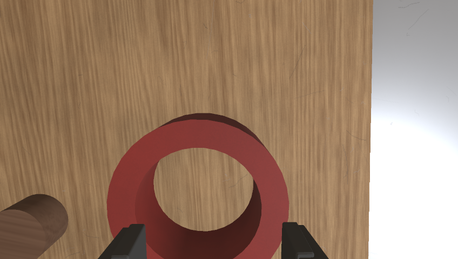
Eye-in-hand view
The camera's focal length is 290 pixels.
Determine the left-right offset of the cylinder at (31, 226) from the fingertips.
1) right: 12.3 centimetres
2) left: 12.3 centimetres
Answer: 2
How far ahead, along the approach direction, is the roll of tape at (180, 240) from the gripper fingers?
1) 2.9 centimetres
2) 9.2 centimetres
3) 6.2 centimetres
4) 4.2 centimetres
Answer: 2
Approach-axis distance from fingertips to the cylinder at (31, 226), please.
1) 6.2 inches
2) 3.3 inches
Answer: 2
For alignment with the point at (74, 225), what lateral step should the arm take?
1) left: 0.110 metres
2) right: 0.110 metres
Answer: 1
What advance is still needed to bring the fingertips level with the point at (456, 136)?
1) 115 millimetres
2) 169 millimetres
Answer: 1
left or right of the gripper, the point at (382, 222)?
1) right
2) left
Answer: 1
